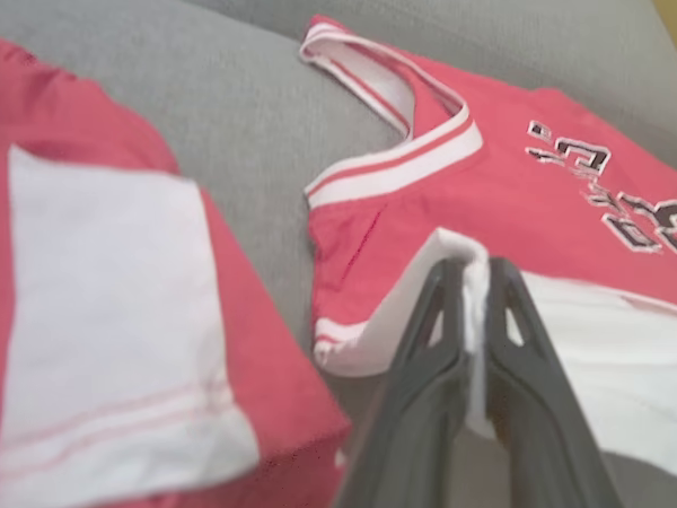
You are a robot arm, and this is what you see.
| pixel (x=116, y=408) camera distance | 11 centimeters |
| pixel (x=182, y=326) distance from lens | 12 centimeters |
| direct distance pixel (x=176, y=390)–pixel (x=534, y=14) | 48 centimeters |
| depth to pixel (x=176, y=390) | 11 centimeters |
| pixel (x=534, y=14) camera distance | 47 centimeters |
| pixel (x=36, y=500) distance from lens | 10 centimeters |
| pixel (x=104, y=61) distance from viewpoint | 24 centimeters |
